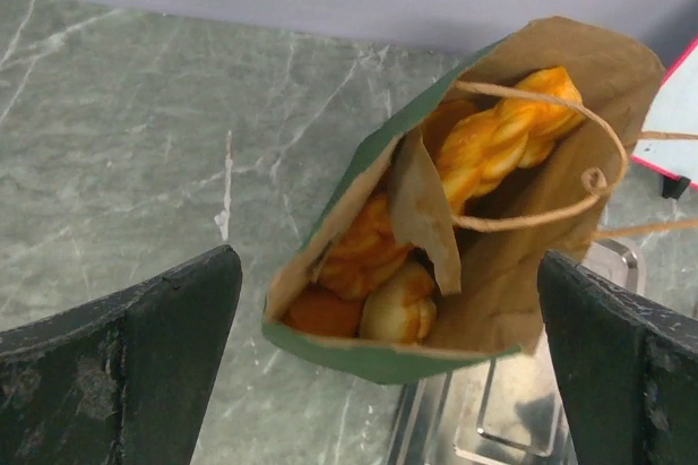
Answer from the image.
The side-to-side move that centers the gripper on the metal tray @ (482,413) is 80 millimetres to the right.
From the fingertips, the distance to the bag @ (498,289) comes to 135 millimetres.
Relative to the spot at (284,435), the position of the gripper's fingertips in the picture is higher.
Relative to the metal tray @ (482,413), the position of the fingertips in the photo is higher.
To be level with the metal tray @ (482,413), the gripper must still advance 56 millimetres.
